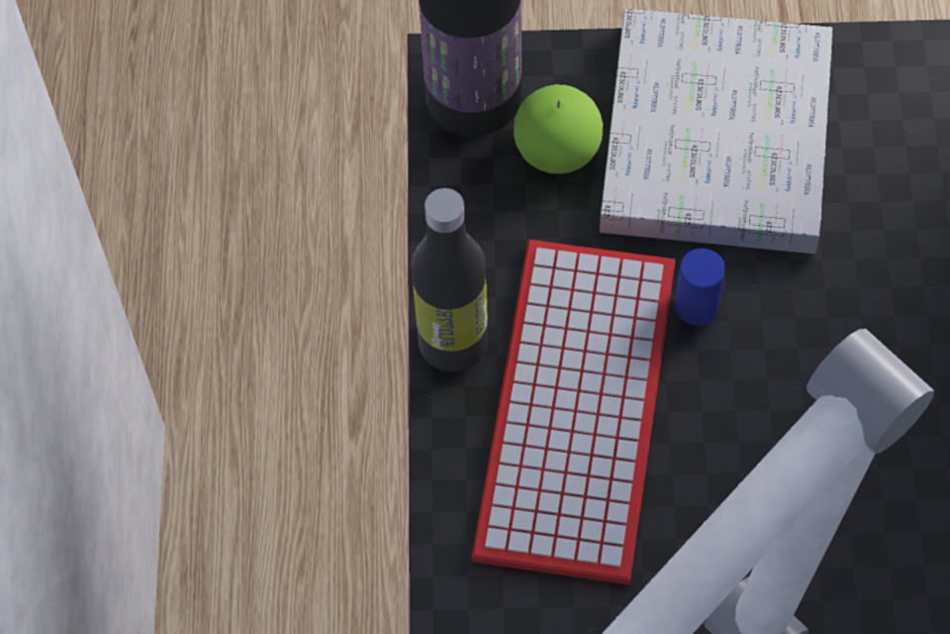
The distance from the camera to the cylinder near (700, 286) is 1.8 m.
The camera is separated from the bottle near (449, 287) by 1.7 m.
Comparing pixel (636, 3) with the keyboard near (575, 413), the object at greater depth is pixel (636, 3).
